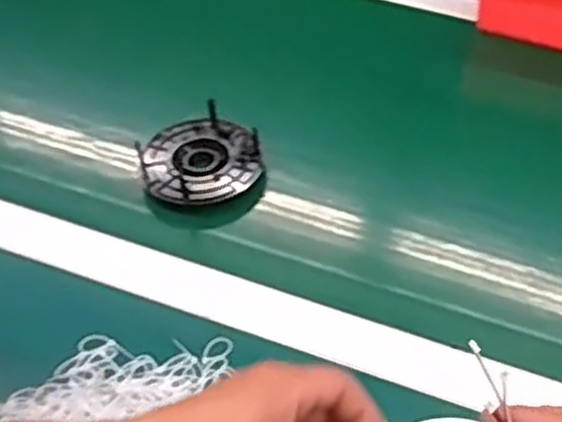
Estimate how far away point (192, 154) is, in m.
0.66
